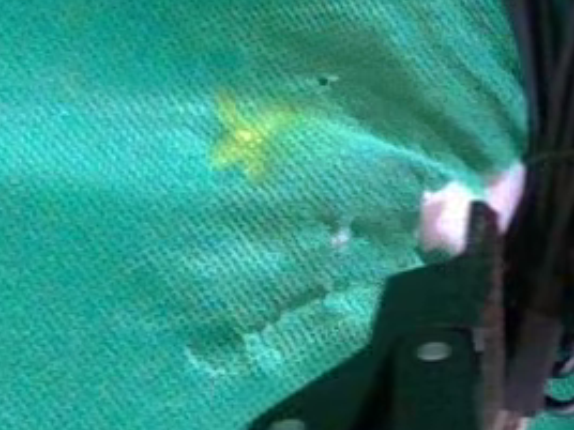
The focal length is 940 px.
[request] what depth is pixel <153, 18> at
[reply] 178 mm
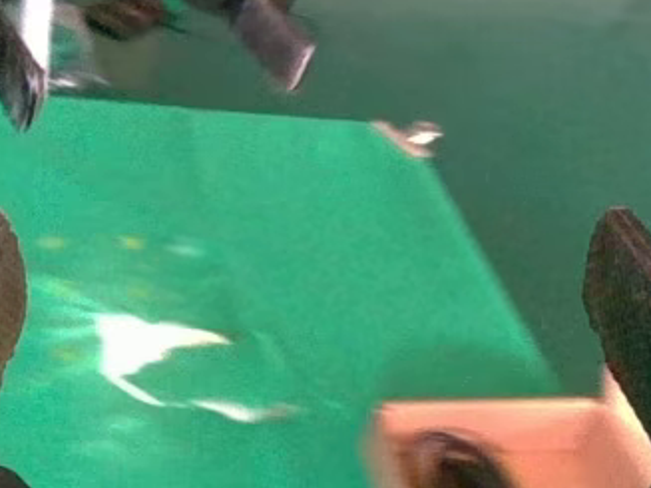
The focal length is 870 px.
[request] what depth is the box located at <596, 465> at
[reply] 673 mm
